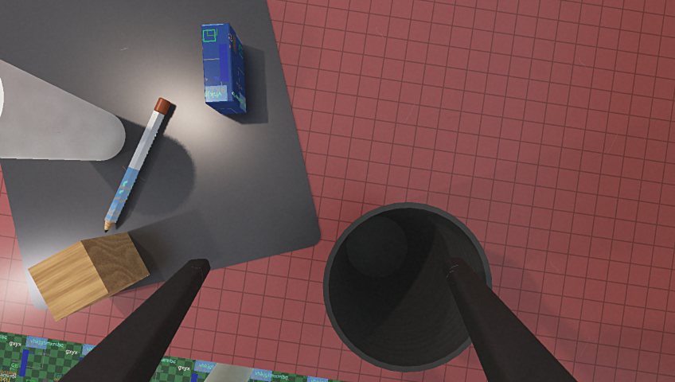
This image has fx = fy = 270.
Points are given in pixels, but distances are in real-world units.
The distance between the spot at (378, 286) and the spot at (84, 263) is 22.9 centimeters.
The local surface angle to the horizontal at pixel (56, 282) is 0°.
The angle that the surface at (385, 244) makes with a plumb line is 90°.
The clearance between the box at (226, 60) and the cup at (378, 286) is 13.7 centimeters.
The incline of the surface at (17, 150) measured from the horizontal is 84°.
